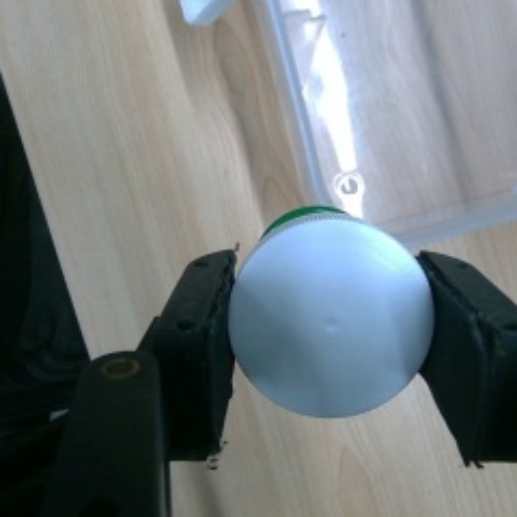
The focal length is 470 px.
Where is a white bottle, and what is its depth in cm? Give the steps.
Pixel: (330, 328)
Opposite edges: (239, 272), (422, 363)
Apparent span = √((422 − 239)² + (363 − 272)²) = 204 px
Physical span ≈ 3.8 cm
Depth = focal length × physical span ÷ apparent span = 470 × 3.8 ÷ 204 = 8.8 cm
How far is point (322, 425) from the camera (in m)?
0.294
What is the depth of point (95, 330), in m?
0.284
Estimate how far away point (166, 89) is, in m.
0.278
